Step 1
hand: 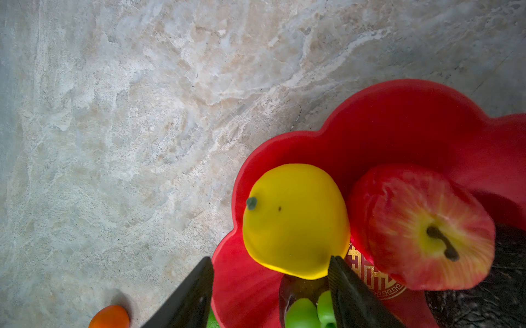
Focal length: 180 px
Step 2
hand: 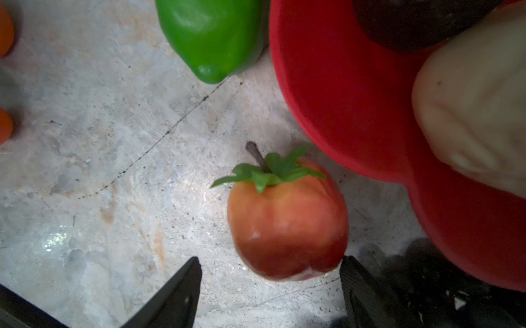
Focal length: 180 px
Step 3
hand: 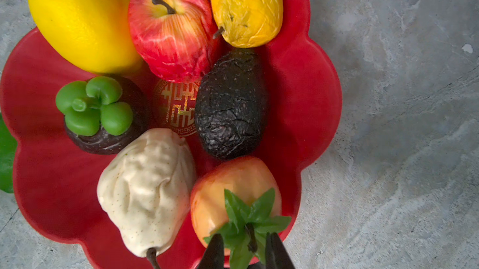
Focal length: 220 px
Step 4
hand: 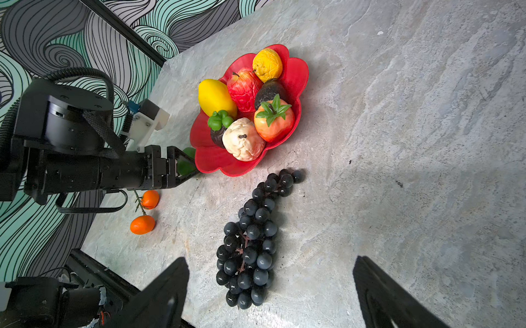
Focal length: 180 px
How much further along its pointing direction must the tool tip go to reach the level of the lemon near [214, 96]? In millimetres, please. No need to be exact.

305 mm.

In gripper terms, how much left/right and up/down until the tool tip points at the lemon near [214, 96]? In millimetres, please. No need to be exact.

Left 102 mm, then up 33 mm.

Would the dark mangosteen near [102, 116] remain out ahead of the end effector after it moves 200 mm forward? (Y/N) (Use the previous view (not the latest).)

N.

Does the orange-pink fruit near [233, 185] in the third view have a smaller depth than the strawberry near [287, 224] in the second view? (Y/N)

N.

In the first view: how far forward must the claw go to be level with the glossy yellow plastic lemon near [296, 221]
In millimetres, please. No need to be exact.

8 mm.

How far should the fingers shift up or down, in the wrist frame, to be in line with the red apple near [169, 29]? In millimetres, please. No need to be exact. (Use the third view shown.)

Up 73 mm.

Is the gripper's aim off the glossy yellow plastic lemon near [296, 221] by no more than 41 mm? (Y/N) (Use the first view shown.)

Y.

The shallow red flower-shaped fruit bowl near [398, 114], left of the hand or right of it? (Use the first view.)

Right.

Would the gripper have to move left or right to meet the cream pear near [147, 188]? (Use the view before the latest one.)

Left.

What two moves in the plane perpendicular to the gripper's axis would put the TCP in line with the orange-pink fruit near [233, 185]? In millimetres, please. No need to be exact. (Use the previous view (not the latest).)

Left 4 mm, then up 3 mm.

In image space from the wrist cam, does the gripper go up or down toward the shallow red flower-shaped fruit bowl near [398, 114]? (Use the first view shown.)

Up.

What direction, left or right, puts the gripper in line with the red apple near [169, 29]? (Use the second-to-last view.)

Left.

